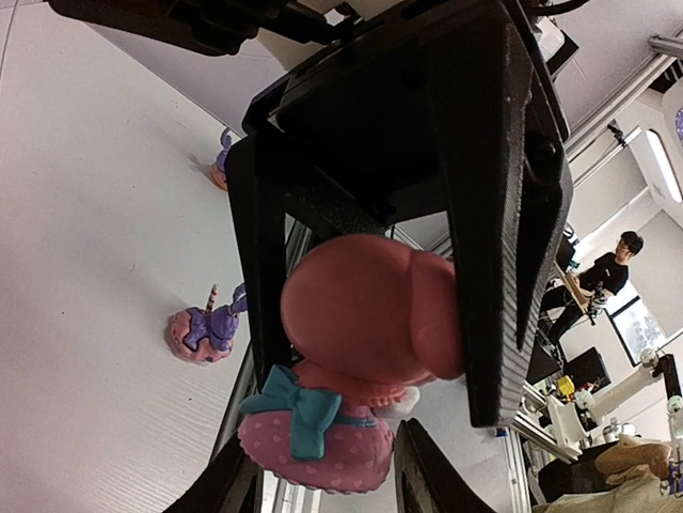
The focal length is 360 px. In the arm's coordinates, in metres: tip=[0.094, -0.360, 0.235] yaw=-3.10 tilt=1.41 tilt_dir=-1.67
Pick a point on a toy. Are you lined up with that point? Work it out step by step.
Toy: at (368, 307)
Where the gripper would land, going straight down: (330, 438)
Offset right in the picture: about -0.025 m, after correcting for the viewing angle (in raw pixels, the point is right of the landing spot)
Offset up in the picture: about 0.007 m
Picture right, in the arm's axes = (cos(yaw), sin(yaw)) = (cos(-3.10), sin(-3.10)) = (-0.999, -0.042)
Picture up, in the arm's axes = (-sin(yaw), cos(yaw)) = (0.042, -0.999)
Move = offset right * picture right + offset up * picture up = -0.025 * (-0.999, -0.042) + 0.007 * (0.042, -0.999) = (0.025, -0.006) m
Goal = tip + move = (0.094, -0.360) + (0.025, -0.006) = (0.119, -0.366) m
Length of the move = sqrt(0.025^2 + (-0.006)^2) = 0.026 m
Lined up (within 0.02 m)? 0.026 >= 0.02, so no
